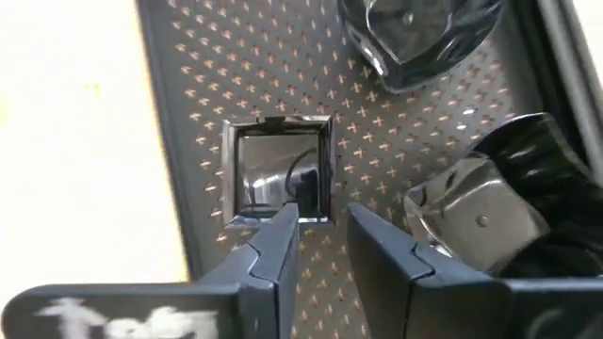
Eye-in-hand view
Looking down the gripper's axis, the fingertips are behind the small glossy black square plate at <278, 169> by 7.9 centimeters.
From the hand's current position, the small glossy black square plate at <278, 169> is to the left.
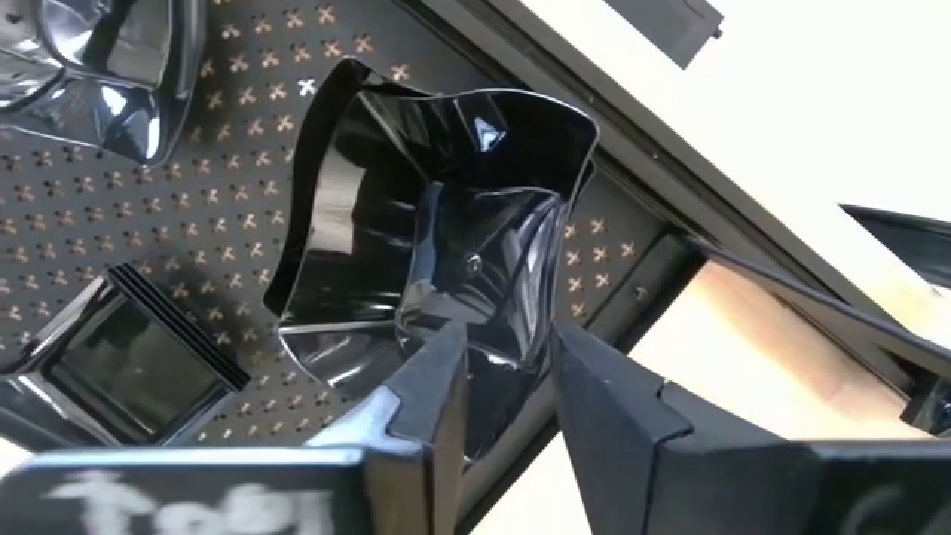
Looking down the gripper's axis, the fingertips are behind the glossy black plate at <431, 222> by 5.8 centimeters.
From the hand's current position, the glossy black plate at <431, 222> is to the left.
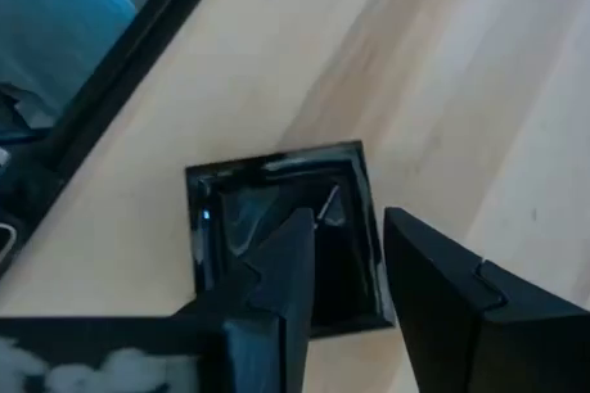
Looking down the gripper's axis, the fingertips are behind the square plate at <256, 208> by 2.8 centimeters.
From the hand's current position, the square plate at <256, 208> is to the left.
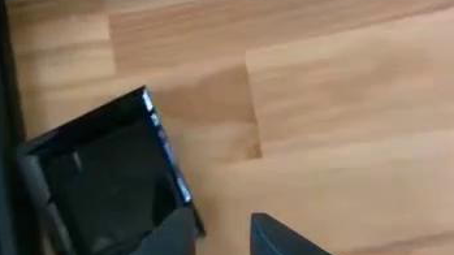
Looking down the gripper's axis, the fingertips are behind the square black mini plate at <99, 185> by 6.5 centimeters.
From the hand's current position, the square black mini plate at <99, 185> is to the left.
